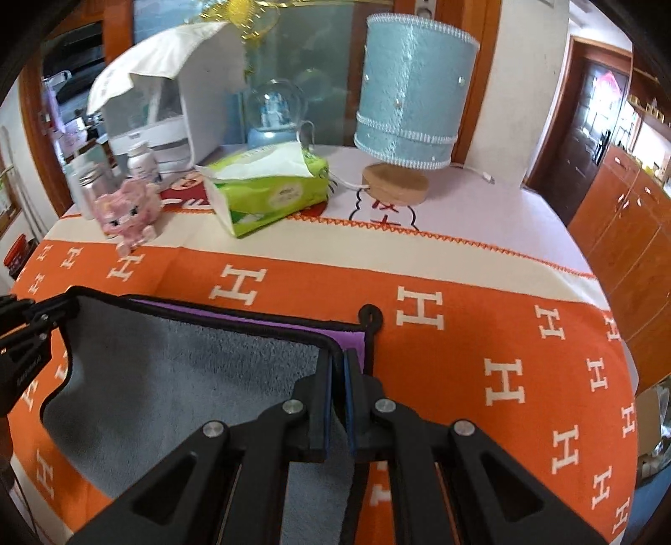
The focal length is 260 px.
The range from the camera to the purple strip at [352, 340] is 18.9 cm.
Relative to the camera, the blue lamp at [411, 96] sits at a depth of 21.1 cm.
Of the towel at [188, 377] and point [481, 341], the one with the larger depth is point [481, 341].
